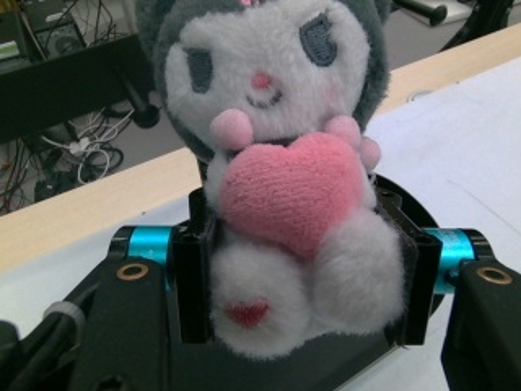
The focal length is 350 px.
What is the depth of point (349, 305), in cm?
7.3
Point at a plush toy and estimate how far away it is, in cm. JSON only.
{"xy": [272, 74], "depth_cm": 8.1}
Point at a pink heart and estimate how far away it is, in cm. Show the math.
Location: (292, 188)
Opposite edges: (232, 161), (352, 210)
Apparent span = √((352 − 232)² + (210 − 161)²) = 130 px
Real span ≈ 2.9 cm
Distance = focal length × real span ÷ apparent span = 350 × 2.9 ÷ 130 = 7.8 cm
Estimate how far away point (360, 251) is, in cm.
7.3
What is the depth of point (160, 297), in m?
0.064
